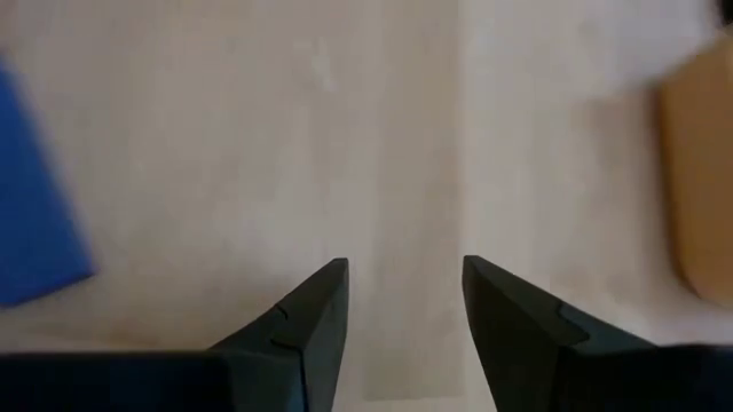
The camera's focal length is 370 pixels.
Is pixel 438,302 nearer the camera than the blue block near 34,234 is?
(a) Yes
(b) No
b
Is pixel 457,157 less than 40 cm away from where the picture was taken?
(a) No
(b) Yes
b
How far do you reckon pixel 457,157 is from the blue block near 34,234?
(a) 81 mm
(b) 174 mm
b
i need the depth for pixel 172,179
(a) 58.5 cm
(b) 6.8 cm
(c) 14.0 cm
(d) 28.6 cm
c
